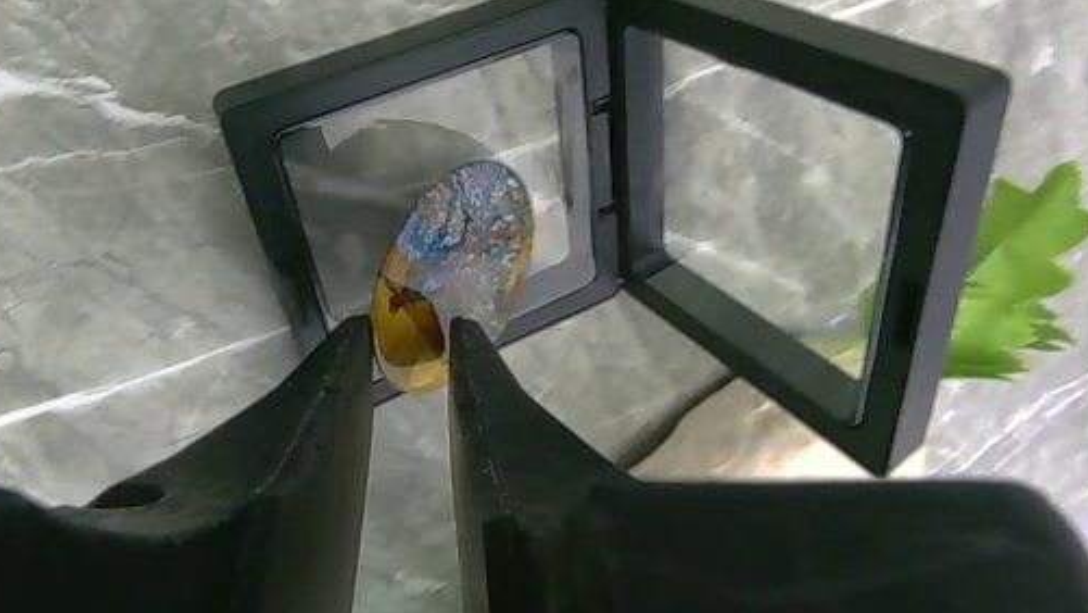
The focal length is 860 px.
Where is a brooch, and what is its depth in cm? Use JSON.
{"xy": [454, 266], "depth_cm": 15.5}
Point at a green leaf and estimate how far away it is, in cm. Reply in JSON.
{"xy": [1017, 266], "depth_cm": 21.3}
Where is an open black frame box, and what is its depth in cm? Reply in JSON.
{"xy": [255, 170], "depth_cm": 13.8}
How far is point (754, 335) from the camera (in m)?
0.159
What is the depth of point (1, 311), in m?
0.137
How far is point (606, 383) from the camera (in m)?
0.213
